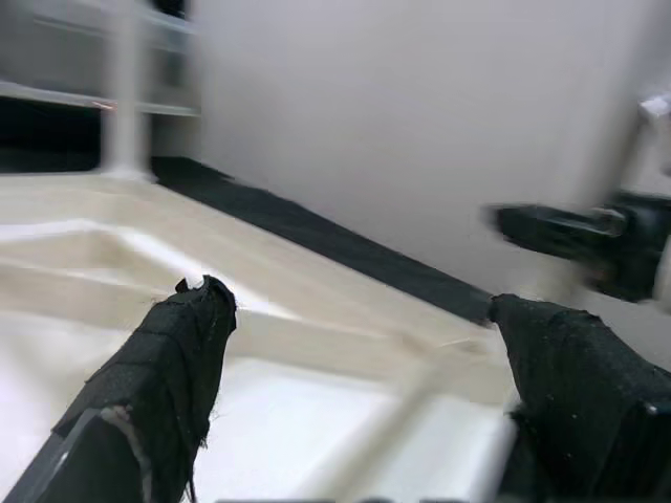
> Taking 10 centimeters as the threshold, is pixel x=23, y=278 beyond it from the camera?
yes
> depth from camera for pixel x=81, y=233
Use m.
0.347 meters, roughly.
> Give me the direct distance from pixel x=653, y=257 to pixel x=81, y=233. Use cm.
Close to 39.0 centimeters.
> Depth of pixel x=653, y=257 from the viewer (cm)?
Depth: 20.2 centimeters.
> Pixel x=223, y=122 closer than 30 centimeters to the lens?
no
